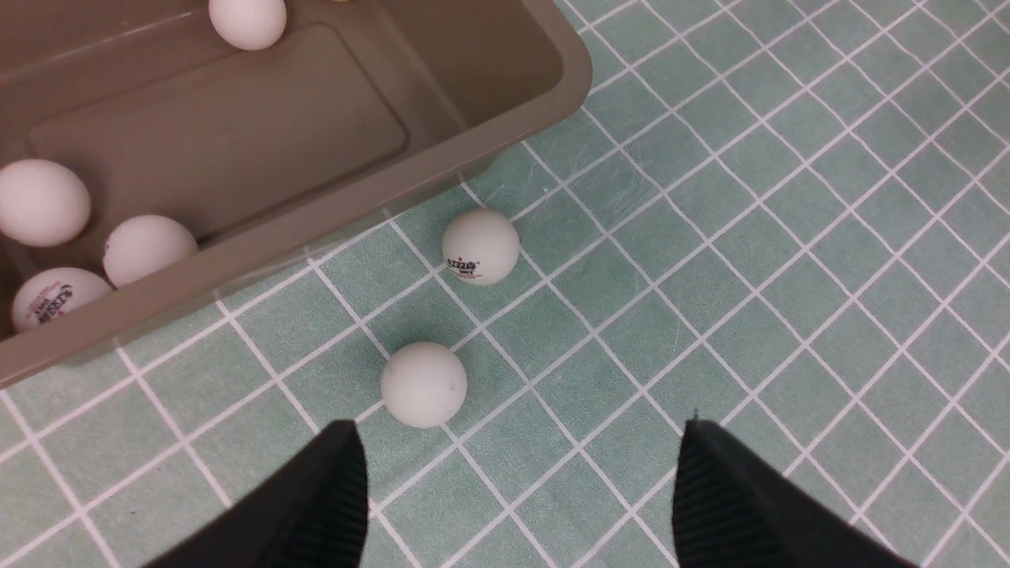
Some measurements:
Prompt: What would you say the width of the ball at (422, 385) is? Tell me briefly.
Response: Approximately 0.038 m.

